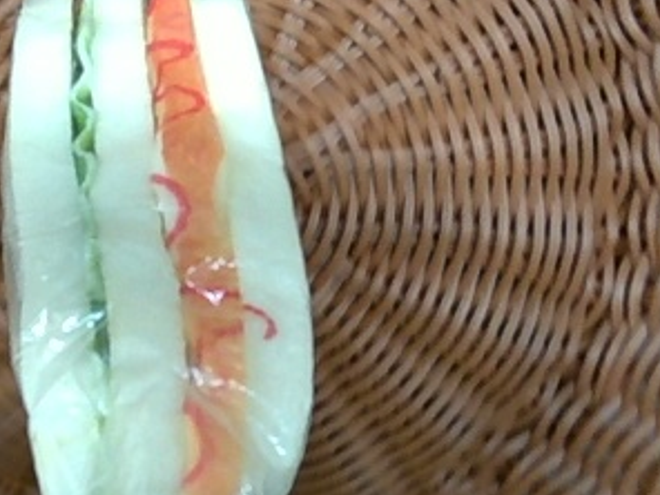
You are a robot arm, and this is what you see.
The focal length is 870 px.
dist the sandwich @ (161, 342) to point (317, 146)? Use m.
About 0.096 m

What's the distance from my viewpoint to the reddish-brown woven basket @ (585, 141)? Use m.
About 0.229 m

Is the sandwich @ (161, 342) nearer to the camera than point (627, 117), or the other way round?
The sandwich @ (161, 342)

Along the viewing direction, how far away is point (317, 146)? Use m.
About 0.226 m

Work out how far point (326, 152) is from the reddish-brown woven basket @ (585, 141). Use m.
About 0.066 m

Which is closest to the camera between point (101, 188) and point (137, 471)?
Point (137, 471)

